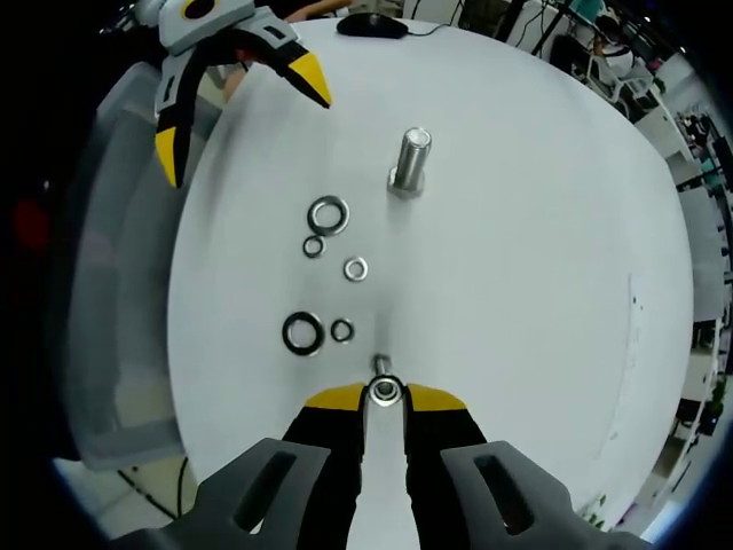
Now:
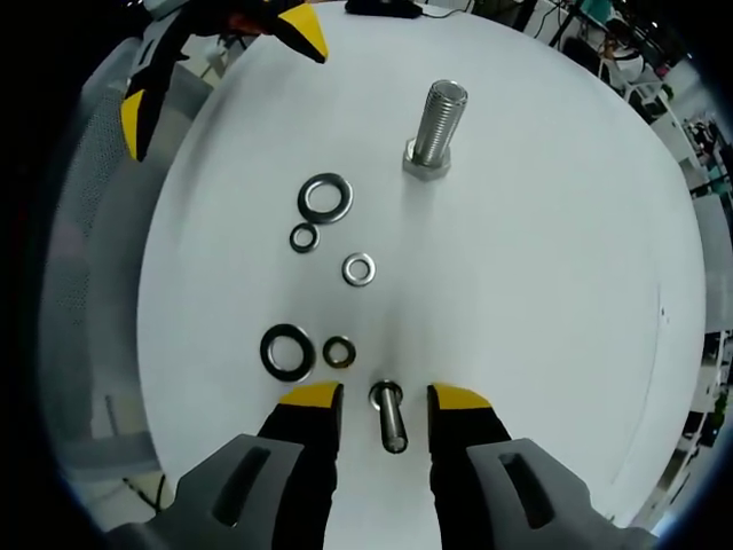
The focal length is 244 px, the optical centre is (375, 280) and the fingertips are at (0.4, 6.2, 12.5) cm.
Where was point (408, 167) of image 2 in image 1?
[391, 189]
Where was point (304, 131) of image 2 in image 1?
[307, 157]
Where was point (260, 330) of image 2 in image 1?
[281, 317]
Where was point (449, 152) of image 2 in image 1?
[424, 176]
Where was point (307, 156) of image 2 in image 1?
[309, 177]
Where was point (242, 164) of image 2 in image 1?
[257, 186]
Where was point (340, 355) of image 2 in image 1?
[343, 332]
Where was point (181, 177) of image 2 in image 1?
[203, 196]
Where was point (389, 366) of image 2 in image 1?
[382, 341]
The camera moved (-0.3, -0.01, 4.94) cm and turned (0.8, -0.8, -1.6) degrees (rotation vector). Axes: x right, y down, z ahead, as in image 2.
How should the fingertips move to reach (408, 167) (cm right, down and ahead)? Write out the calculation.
Match in image 1: (391, 189)
Lens distortion: too large to triangulate
Estimated depth: about 14.6 cm
Right of the camera: about 2.2 cm
Down from the camera: about -7.3 cm
Offset = (right, down, depth) - fingertips = (2.2, -7.3, 14.6) - (0.4, 6.2, 12.5) = (1.8, -13.5, 2.1) cm
If I closed now, would that point be between the fingertips? no
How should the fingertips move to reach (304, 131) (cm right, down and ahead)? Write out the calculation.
Match in image 1: (307, 157)
Lens distortion: too large to triangulate
Estimated depth: about 15.3 cm
Right of the camera: about -5.4 cm
Down from the camera: about -11.2 cm
Offset = (right, down, depth) - fingertips = (-5.4, -11.2, 15.3) - (0.4, 6.2, 12.5) = (-5.8, -17.4, 2.8) cm
If I closed now, would that point be between the fingertips? no
